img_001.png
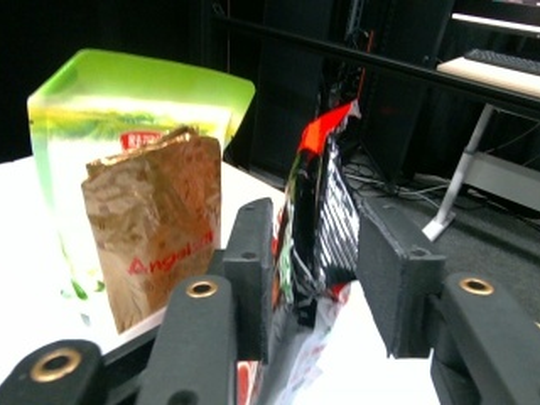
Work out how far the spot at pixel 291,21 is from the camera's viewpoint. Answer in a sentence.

In camera coordinates, the spot at pixel 291,21 has a depth of 1.45 m.

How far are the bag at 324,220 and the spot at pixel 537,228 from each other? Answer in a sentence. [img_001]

The bag at 324,220 and the spot at pixel 537,228 are 2.11 m apart.

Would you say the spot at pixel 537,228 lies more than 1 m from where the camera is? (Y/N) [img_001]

Y

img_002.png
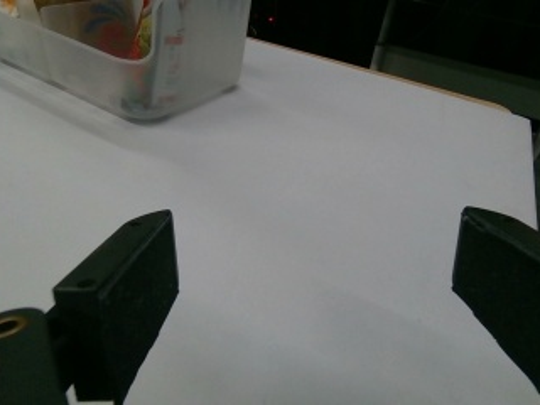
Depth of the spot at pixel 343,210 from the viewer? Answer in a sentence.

From the look of it, the spot at pixel 343,210 is 0.23 m from the camera.

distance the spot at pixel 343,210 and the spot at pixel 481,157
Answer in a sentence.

The actual distance between the spot at pixel 343,210 and the spot at pixel 481,157 is close to 0.16 m.

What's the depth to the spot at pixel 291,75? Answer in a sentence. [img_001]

The camera sees the spot at pixel 291,75 at a depth of 1.53 m.

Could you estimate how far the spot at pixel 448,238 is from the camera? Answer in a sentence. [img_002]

The spot at pixel 448,238 lies at roughly 0.22 m from the camera.

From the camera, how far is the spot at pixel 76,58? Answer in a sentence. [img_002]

The spot at pixel 76,58 lies at roughly 0.28 m from the camera.

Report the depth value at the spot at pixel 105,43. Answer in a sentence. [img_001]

The picture puts the spot at pixel 105,43 at a depth of 1.21 m.

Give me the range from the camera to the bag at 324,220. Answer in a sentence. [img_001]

From where the picture was taken, the bag at 324,220 is about 0.11 m away.

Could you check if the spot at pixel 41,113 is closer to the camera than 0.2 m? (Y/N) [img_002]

N

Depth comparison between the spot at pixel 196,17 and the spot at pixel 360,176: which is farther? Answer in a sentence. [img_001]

Comparing how far the spot at pixel 196,17 and the spot at pixel 360,176 are from the camera, the farther is the spot at pixel 360,176.

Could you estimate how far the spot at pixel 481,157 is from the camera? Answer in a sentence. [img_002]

The range from the camera to the spot at pixel 481,157 is 0.30 m.

